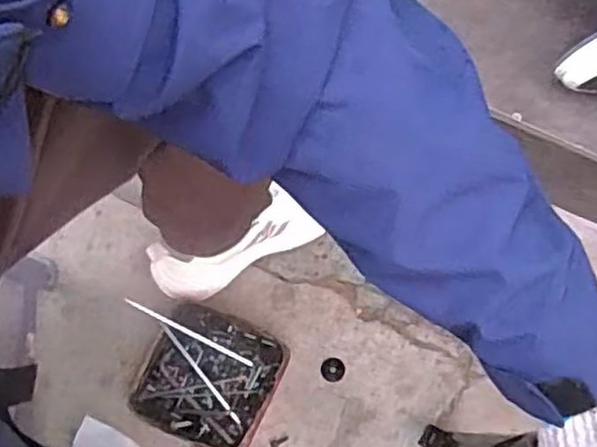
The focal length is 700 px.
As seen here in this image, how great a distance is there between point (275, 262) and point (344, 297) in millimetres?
104

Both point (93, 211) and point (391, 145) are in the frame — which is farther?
point (93, 211)

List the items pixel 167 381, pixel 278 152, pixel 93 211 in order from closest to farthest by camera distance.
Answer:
pixel 278 152 < pixel 167 381 < pixel 93 211

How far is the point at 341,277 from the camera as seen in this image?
0.925 metres

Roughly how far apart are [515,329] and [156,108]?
19.8 cm

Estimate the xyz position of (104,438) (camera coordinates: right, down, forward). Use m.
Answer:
(-0.237, 0.265, 0.861)

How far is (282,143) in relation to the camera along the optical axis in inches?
12.82

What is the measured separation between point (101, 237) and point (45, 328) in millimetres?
141

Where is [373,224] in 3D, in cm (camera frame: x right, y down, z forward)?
(3.6, 0.1, 33.2)

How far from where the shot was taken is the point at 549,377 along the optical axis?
33.9cm

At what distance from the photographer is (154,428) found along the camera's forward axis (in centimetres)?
86.9

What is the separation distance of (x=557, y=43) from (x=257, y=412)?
59.6 centimetres

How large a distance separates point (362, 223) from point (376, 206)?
0.014 m

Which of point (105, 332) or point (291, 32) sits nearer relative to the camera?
point (291, 32)

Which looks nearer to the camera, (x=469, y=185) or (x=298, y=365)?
(x=469, y=185)

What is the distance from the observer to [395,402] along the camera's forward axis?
0.856 metres

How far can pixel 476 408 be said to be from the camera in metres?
0.838

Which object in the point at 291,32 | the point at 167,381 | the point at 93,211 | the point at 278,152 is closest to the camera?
the point at 291,32

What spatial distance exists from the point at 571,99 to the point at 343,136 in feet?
2.043

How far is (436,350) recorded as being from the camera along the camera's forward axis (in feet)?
2.884

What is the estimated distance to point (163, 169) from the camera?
68.4cm

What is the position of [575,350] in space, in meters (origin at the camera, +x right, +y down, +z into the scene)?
(0.139, 0.064, 0.340)

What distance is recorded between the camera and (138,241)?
3.163ft
